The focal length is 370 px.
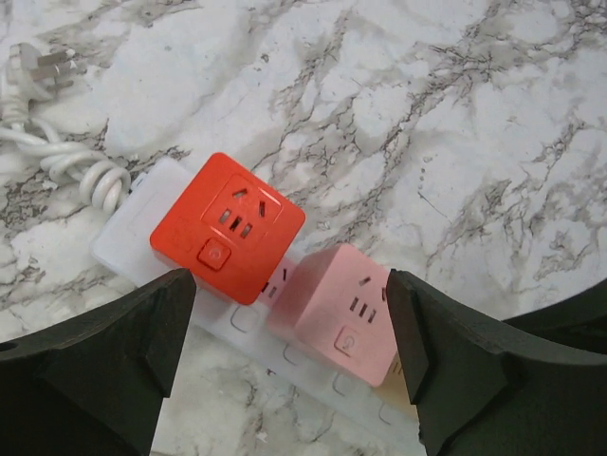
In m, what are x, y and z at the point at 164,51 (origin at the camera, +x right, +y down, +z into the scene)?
(-0.107, -0.136, 0.278)

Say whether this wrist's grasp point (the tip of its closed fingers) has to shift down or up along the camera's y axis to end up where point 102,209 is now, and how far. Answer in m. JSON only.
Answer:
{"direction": "up", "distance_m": 0.034}

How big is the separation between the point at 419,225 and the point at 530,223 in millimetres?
134

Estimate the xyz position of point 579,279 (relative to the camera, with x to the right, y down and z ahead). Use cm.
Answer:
(28.6, 4.9, 38.5)

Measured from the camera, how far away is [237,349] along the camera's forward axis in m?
0.246

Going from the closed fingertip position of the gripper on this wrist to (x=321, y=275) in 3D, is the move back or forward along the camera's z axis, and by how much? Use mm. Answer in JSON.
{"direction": "forward", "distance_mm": 53}

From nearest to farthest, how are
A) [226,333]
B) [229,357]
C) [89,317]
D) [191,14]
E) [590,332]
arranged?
[89,317] < [590,332] < [226,333] < [229,357] < [191,14]

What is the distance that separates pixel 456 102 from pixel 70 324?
0.374 m

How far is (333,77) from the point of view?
0.322 m

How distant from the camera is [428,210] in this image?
335 millimetres

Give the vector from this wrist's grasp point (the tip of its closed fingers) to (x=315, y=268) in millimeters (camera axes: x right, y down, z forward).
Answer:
(12, 2, 70)

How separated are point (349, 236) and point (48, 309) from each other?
216 mm

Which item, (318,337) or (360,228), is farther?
(360,228)

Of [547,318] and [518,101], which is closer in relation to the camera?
[547,318]

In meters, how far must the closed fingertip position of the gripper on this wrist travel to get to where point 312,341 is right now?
0.056

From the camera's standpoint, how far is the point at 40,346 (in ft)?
0.247

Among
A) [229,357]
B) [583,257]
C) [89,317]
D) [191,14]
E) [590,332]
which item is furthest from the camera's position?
[583,257]

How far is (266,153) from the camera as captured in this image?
0.960 feet

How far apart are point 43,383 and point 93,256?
0.202 metres

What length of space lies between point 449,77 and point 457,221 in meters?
0.145

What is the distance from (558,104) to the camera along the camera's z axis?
0.412m

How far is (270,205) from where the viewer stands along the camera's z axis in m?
0.194

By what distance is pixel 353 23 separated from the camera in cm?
33.7

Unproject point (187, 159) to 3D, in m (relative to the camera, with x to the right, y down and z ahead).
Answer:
(-0.087, -0.054, 0.272)

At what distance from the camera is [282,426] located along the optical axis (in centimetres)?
26.8

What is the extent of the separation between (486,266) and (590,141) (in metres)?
0.221

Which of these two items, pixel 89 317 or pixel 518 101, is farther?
pixel 518 101
